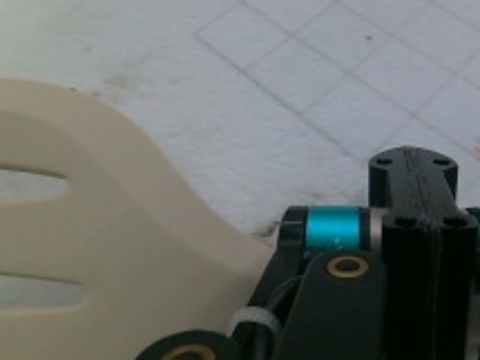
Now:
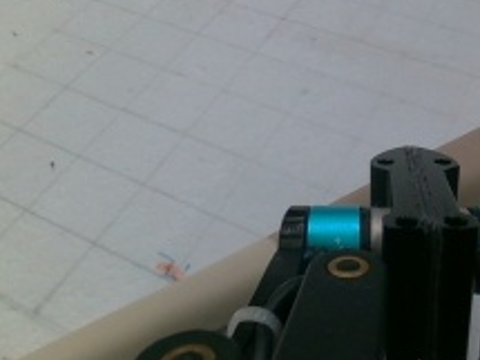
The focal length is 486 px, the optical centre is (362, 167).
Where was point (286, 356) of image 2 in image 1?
on the gripper
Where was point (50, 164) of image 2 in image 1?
[366, 37]
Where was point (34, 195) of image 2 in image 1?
[355, 62]
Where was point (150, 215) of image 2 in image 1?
[464, 103]
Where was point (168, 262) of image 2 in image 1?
out of view
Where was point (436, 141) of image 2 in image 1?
out of view
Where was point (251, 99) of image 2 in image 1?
out of view
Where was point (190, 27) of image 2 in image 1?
out of view
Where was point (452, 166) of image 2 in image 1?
on the gripper
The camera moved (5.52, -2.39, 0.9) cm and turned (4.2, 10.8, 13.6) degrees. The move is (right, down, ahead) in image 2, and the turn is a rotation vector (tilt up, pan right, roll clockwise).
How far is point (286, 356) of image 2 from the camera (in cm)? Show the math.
Same point in image 1: it moves with the camera, so can't triangulate
Depth by eye: about 5.1 cm
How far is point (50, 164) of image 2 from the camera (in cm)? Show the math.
Same point in image 1: (366, 37)
Lens distortion: small
Without the rotation = (366, 37) rotated by (-4.2, -10.8, -13.6) degrees = (248, 85)
Shift in x = 248 - 50 = 198 px
Pixels from centre = 248 - 362 = -114 px
Depth = (focal length * move right - pixels from centre * move ahead) / shift = (486 * 5.52 - (-114) * 0.9) / 198 = (2682.72 - (-102.6)) / 198 = 2785.32 / 198 = 14.1 cm
